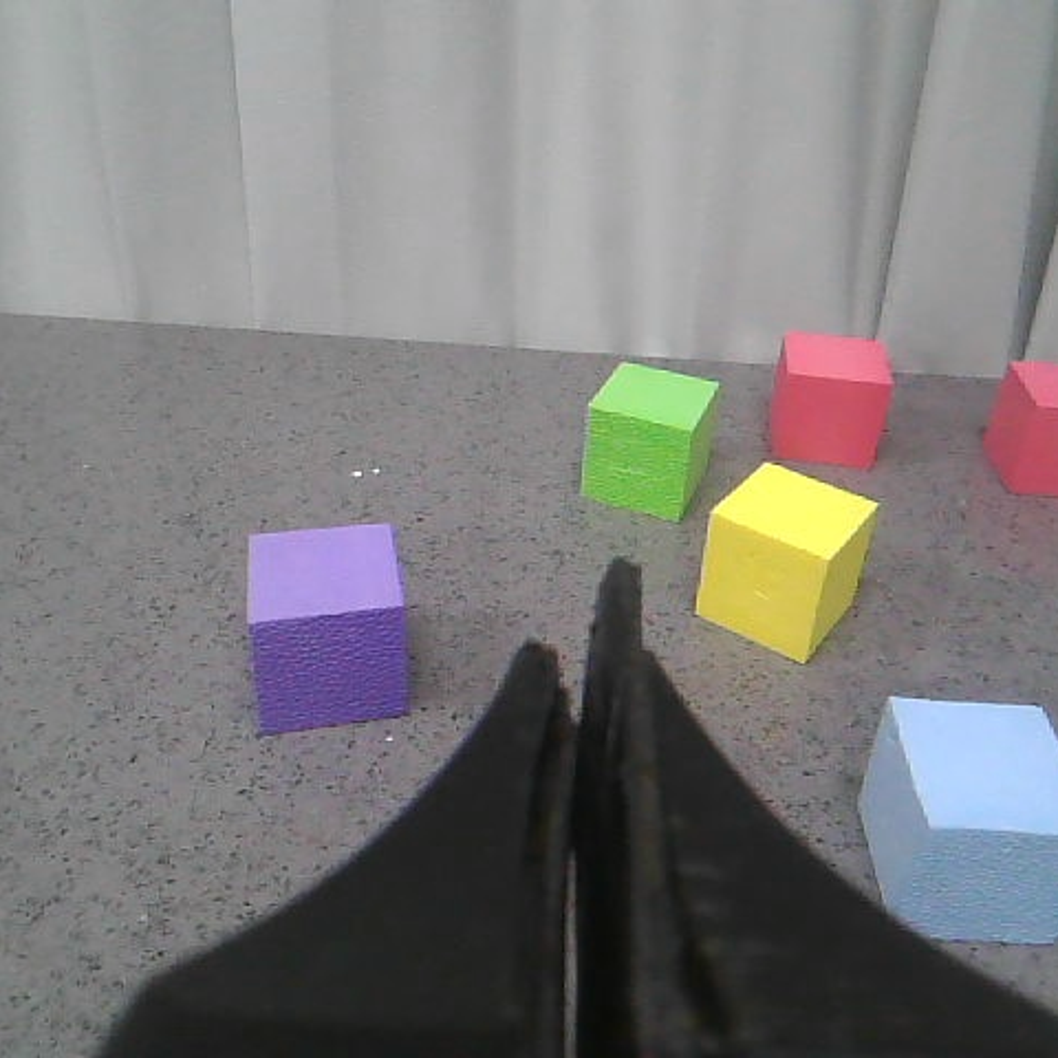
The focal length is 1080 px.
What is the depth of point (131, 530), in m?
0.56
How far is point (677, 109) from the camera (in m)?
0.70
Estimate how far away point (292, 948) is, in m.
0.06
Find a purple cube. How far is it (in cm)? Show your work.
Position in the image: (322, 585)
Edges: (319, 530), (335, 724)
Size in the image = sqrt((335 - 319)**2 + (724 - 530)**2) = 195 px
True size ~ 8.2 cm
Distance from the camera = focal length * true size / size in the image = 1080 * 8.2 / 195 = 45.4 cm
